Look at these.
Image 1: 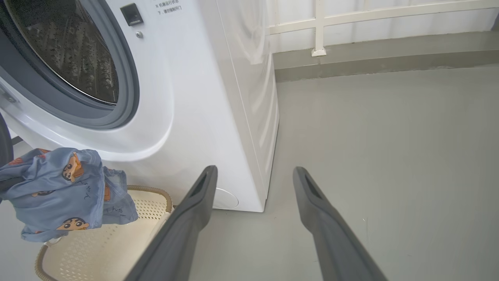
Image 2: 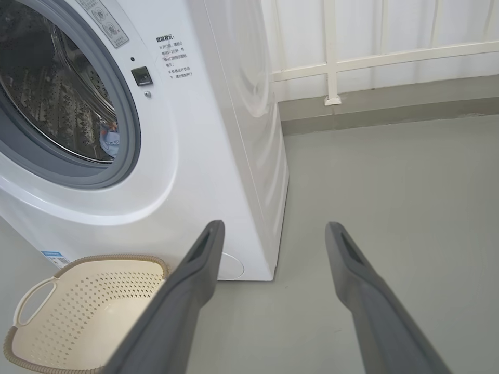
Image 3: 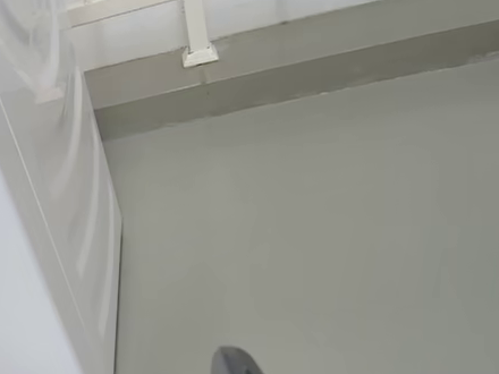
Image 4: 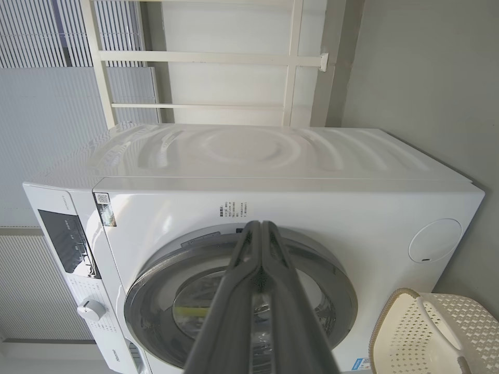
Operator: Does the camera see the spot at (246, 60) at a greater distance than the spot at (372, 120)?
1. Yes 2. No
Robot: 1.
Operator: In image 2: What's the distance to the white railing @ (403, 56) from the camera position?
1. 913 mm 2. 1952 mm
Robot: 1.
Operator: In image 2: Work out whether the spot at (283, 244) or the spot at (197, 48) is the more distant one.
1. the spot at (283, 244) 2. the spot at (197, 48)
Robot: 1.
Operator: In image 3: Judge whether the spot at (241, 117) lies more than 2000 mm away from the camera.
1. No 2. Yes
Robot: 1.
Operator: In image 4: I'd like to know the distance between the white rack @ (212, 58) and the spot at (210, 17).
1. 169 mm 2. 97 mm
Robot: 1.
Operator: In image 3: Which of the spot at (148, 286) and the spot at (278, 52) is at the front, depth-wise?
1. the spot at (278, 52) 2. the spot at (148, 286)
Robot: 2.
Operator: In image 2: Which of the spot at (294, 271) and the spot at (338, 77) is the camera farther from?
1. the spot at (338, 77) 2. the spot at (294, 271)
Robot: 1.
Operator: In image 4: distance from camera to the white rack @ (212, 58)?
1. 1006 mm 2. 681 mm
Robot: 1.
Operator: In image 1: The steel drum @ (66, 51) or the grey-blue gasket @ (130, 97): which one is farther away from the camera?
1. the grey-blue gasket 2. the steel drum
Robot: 2.
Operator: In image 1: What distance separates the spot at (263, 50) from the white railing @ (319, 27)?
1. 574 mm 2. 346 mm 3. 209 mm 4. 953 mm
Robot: 1.
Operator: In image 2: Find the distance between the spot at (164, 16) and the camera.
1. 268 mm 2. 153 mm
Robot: 1.
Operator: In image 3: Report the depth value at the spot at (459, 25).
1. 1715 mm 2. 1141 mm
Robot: 2.
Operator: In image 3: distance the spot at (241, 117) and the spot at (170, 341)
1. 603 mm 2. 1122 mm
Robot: 1.
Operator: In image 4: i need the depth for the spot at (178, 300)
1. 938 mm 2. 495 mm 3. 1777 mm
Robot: 2.
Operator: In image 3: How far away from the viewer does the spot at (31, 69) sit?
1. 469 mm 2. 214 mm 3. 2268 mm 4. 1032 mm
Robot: 1.
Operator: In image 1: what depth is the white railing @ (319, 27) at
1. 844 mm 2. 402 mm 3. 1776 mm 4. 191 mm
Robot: 1.
